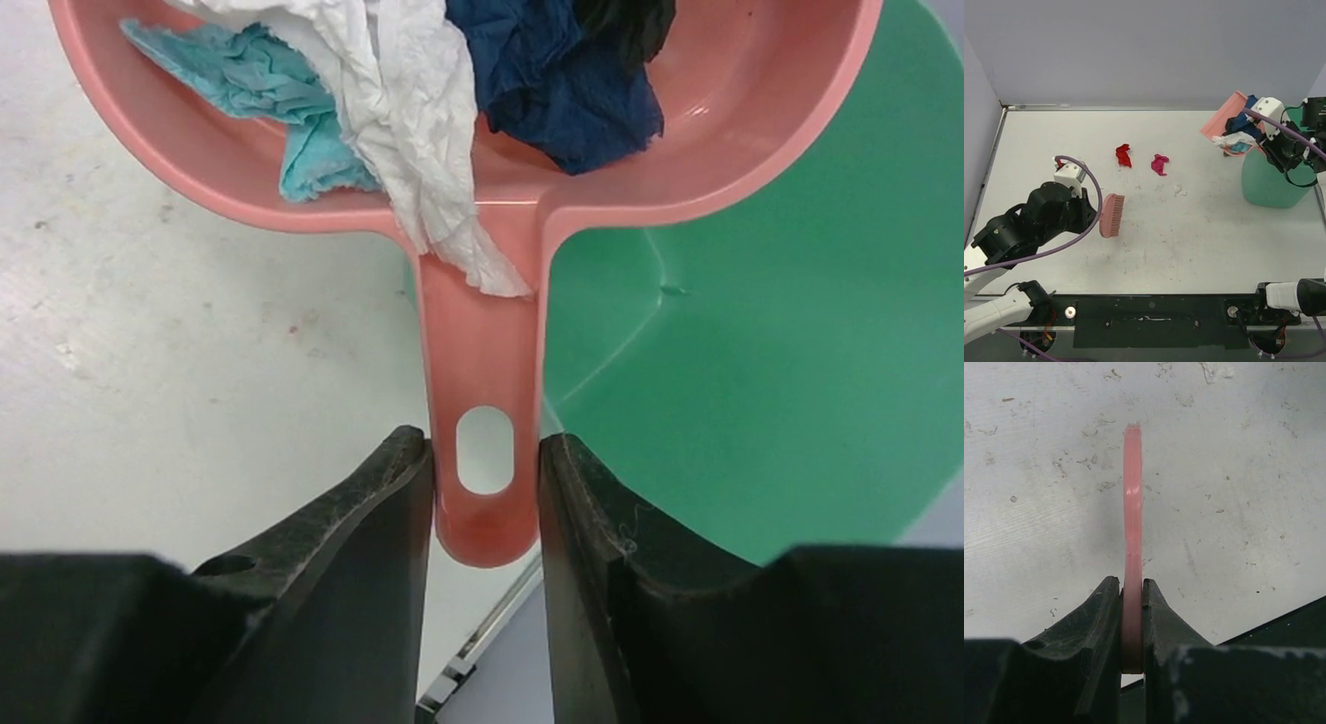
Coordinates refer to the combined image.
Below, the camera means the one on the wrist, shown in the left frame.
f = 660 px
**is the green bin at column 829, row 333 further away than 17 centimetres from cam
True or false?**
true

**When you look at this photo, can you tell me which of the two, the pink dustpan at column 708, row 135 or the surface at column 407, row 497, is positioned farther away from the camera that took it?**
the pink dustpan at column 708, row 135

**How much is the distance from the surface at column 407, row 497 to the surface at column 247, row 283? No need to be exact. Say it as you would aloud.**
thirty-five centimetres

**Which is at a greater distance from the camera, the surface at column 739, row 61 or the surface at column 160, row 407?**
the surface at column 160, row 407

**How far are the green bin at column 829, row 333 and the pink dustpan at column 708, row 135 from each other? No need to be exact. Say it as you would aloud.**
twenty-eight centimetres

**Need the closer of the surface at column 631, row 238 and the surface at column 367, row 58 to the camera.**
the surface at column 367, row 58

